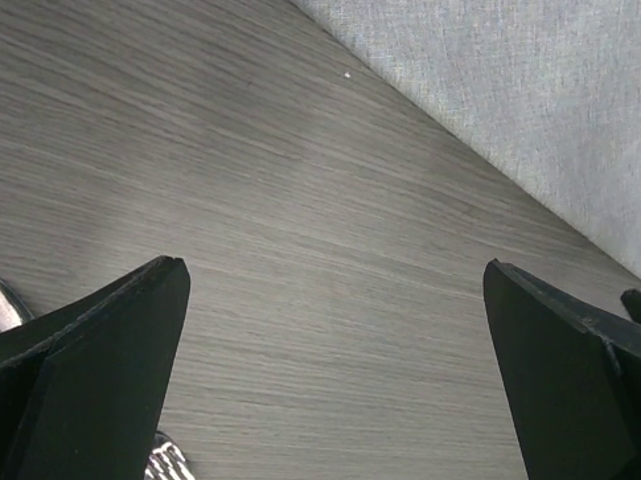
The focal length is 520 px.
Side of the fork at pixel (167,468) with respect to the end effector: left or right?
Left.
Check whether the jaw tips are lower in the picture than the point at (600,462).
No.
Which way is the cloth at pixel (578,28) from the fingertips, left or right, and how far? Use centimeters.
Right 14.1 cm.
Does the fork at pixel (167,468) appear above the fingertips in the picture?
No.
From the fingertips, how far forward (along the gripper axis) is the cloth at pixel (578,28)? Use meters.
0.191 m.
